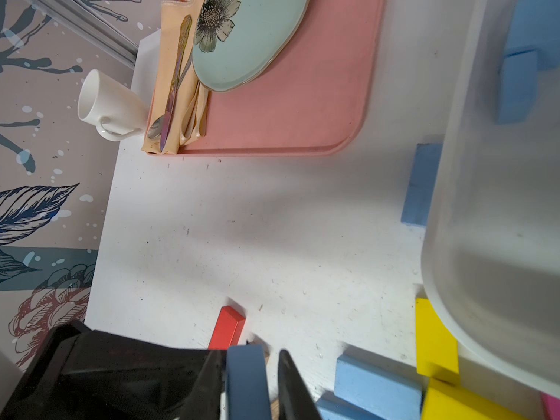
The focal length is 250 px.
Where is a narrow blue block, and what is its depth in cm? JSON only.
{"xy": [425, 164], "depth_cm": 19.3}
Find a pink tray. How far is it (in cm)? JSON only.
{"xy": [297, 112], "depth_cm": 28.4}
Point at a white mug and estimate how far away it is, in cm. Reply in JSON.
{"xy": [111, 107], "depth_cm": 41.0}
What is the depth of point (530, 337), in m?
0.16
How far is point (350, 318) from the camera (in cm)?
22.5
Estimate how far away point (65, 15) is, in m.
0.51
